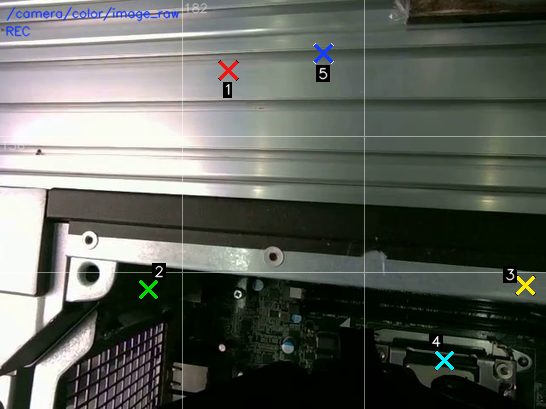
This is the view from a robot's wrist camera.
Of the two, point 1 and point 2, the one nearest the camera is point 2.
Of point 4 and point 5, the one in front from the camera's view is point 4.
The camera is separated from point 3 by 70 mm.
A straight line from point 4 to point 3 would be 159 mm long.
